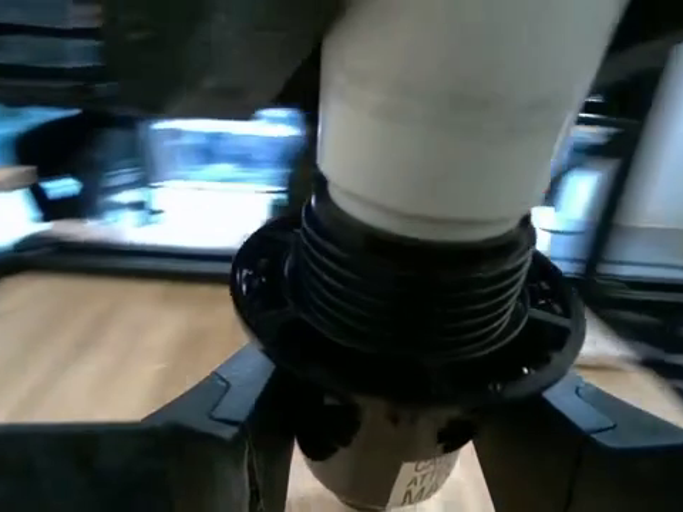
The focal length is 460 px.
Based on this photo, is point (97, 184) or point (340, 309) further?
point (97, 184)

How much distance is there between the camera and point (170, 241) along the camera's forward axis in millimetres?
651

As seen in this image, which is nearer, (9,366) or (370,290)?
(370,290)

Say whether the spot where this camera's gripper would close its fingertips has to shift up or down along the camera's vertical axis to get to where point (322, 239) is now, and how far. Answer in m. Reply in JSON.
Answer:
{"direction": "up", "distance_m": 0.023}

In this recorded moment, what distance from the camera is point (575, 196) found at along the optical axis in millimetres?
562

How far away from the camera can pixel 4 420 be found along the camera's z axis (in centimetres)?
34.1

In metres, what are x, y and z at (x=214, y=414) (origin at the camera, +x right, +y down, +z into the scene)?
(-0.017, 0.022, 0.062)

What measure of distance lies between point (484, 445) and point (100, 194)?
2.44 metres

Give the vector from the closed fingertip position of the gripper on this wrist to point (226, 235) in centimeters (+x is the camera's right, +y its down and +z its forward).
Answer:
(-17.9, -5.1, 57.8)

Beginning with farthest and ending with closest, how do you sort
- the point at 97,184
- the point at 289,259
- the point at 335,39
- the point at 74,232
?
the point at 97,184, the point at 74,232, the point at 289,259, the point at 335,39

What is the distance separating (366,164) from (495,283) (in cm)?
2.6

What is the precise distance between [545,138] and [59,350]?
48.0 centimetres

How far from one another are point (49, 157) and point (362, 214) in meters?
2.50

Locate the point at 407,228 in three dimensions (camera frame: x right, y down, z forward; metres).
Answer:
(0.010, -0.004, 0.068)

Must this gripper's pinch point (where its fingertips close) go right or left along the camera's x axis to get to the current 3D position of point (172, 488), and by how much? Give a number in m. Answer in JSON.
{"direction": "left", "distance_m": 0.022}

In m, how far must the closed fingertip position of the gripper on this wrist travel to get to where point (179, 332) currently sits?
0.41

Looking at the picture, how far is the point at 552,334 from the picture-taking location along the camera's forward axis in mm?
78

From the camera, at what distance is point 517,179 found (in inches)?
2.52

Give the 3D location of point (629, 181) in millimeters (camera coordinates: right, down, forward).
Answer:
(327, -85, 530)

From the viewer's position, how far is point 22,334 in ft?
1.45

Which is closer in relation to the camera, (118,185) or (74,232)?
(74,232)

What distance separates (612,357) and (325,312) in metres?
0.51

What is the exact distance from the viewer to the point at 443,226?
6.7 cm

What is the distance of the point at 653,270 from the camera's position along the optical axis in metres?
0.67

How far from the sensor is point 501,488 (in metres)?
0.08

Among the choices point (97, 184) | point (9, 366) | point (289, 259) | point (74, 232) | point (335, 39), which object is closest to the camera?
point (335, 39)

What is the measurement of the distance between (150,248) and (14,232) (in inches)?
7.19
